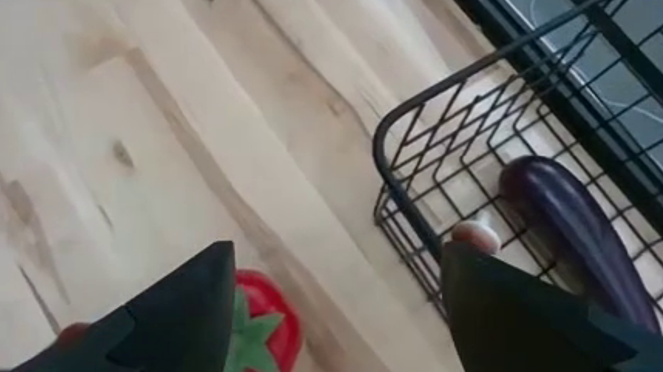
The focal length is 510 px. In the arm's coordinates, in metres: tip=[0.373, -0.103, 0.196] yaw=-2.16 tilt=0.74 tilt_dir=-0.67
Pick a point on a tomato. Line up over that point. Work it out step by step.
Tomato: pixel (252, 344)
Going straight down, the gripper lands at: (302, 333)
Offset right in the image ≈ -0.024 m
Offset up in the image ≈ -0.007 m
Image right, in the arm's axes = (cos(yaw), sin(yaw)) = (cos(-2.16), sin(-2.16)) = (-0.556, -0.831)
Image up, in the arm's axes = (-sin(yaw), cos(yaw)) = (0.831, -0.556)
Move = offset right * image right + offset up * image up = -0.024 * (-0.556, -0.831) + (-0.007) * (0.831, -0.556) = (0.008, 0.024) m
Goal = tip + move = (0.373, -0.103) + (0.008, 0.024) = (0.381, -0.079) m
Distance to move = sqrt(0.008^2 + 0.024^2) = 0.025 m
Lined up to begin with (within 0.02 m)? 0.025 >= 0.02, so no
